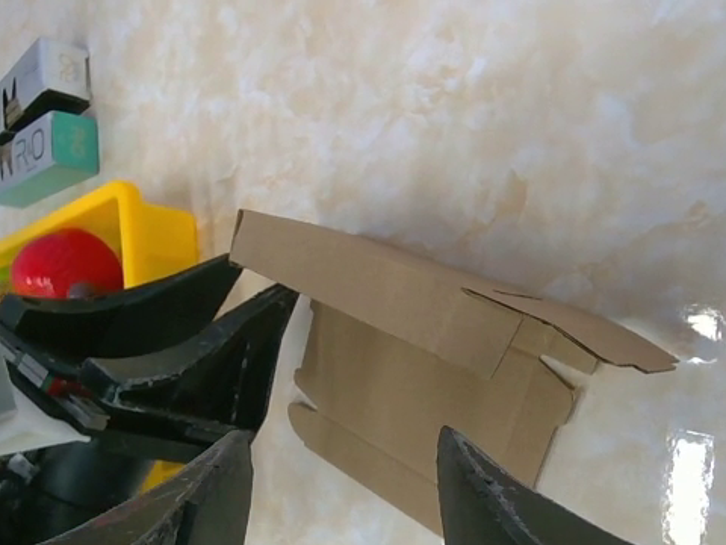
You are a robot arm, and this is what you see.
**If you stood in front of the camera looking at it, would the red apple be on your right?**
yes

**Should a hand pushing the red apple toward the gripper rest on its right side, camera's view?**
no

